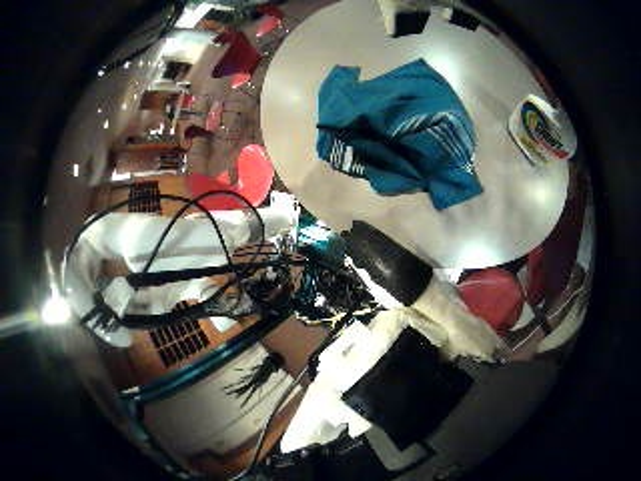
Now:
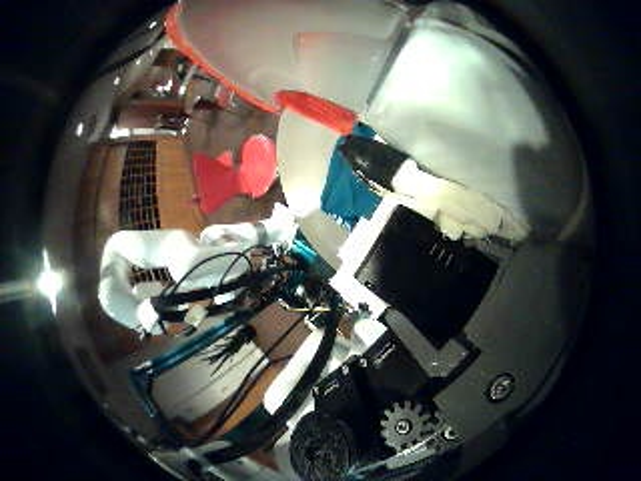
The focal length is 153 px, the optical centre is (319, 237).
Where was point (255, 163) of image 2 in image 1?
[251, 173]
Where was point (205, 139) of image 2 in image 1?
[204, 171]
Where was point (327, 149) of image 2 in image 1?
[314, 104]
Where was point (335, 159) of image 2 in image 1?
[324, 102]
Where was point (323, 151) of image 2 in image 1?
[310, 107]
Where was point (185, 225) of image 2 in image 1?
hidden
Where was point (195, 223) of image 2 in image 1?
hidden
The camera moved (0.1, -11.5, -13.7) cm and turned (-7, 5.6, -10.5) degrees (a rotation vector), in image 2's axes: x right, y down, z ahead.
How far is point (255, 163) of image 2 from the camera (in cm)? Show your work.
Same point in image 1: (251, 173)
Lens distortion: too large to triangulate
Depth by eye ≈ 103.0 cm
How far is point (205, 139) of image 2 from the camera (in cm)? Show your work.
Same point in image 1: (204, 171)
Lens distortion: too large to triangulate
Depth by eye ≈ 201.7 cm
